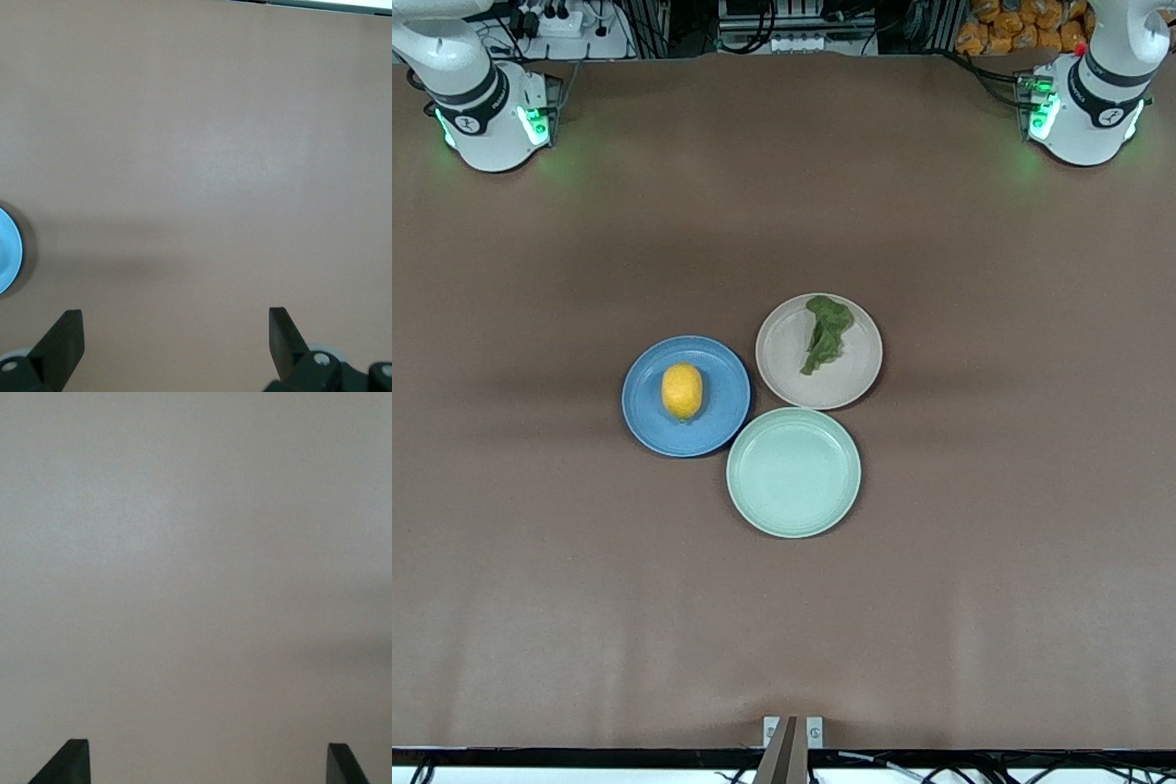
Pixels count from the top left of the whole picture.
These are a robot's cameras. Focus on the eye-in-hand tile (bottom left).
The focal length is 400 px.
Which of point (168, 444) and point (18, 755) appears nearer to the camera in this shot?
point (168, 444)

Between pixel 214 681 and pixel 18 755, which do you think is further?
pixel 18 755

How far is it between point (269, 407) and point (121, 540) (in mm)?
284

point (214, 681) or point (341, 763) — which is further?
point (214, 681)

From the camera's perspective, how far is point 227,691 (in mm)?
617

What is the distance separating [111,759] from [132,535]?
35.8 centimetres

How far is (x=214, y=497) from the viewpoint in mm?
592

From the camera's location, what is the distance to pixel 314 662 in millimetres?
596

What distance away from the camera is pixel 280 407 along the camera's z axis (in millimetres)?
569

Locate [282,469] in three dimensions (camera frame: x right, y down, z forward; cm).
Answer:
(12.4, -16.9, 57.6)

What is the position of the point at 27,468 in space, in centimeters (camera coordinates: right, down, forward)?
(-24.4, -17.4, 62.1)

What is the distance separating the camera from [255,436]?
0.58 metres

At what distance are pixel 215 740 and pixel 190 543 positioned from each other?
1.020ft

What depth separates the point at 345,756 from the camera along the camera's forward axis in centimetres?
12.9

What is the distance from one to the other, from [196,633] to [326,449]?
1.073ft

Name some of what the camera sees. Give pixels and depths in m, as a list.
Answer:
- table [209, 774]: 0.632 m

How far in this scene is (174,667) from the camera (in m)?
0.62

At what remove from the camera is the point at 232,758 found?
24.62 inches
